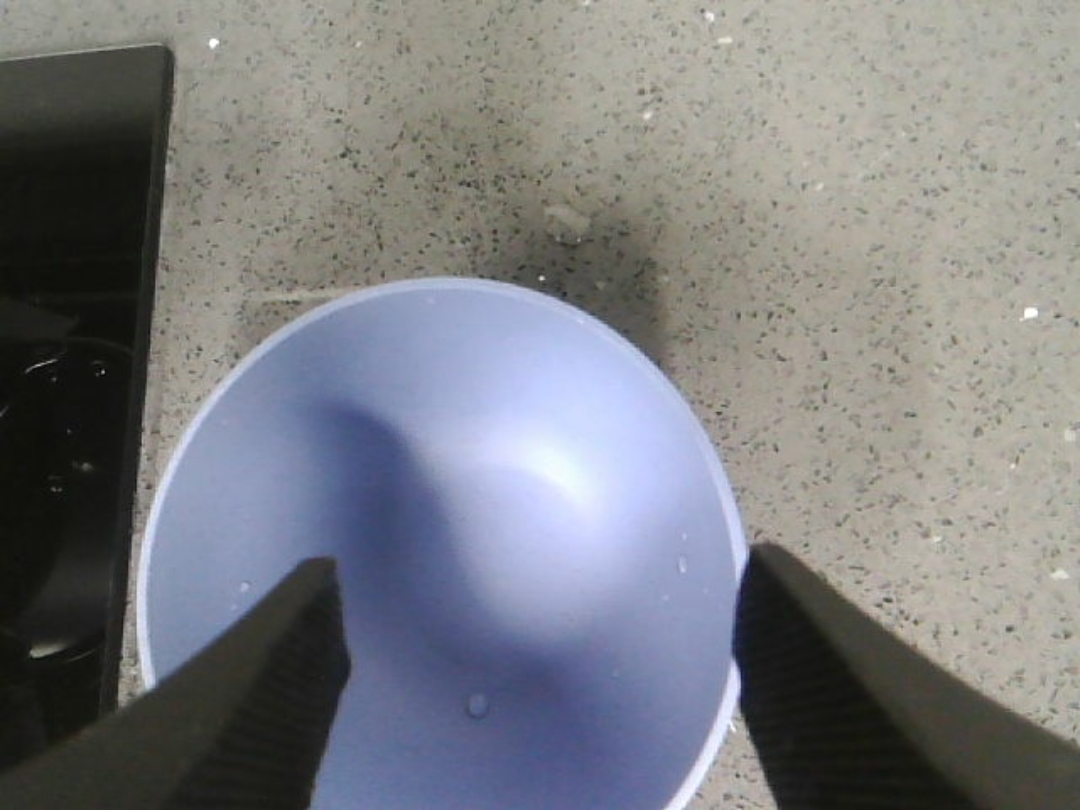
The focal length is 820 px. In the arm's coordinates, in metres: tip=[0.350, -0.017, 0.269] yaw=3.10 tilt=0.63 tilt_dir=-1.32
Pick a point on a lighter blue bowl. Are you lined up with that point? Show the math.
Lighter blue bowl: pixel (515, 493)
Going straight down, the gripper lands at: (635, 597)
Offset right in the image ~ -0.038 m
Offset up in the image ~ 0.032 m
Image right, in the arm's axes = (cos(yaw), sin(yaw)) = (cos(3.10), sin(3.10)) = (-0.999, 0.042)
Image up, in the arm's axes = (-sin(yaw), cos(yaw)) = (-0.042, -0.999)
Move = offset right * image right + offset up * image up = -0.038 * (-0.999, 0.042) + 0.032 * (-0.042, -0.999) = (0.037, -0.034) m
New position = tip + move = (0.350, -0.017) + (0.037, -0.034) = (0.387, -0.051) m
Length of the move = sqrt(0.037**2 + (-0.034)**2) = 0.050 m
Lined up (within 0.02 m)? 0.050 >= 0.02, so no
